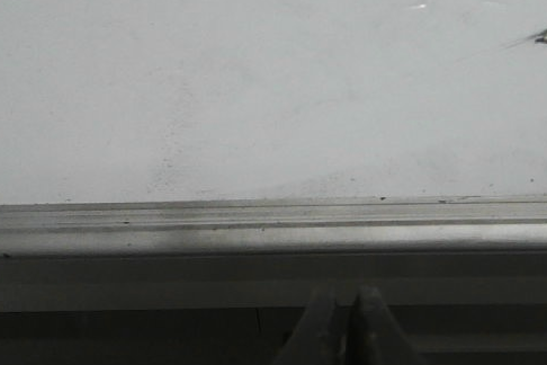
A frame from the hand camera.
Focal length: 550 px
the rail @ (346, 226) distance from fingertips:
8.9 cm
